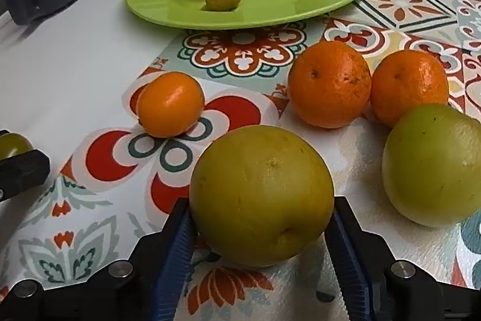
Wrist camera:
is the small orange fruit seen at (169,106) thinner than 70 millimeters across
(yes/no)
Yes.

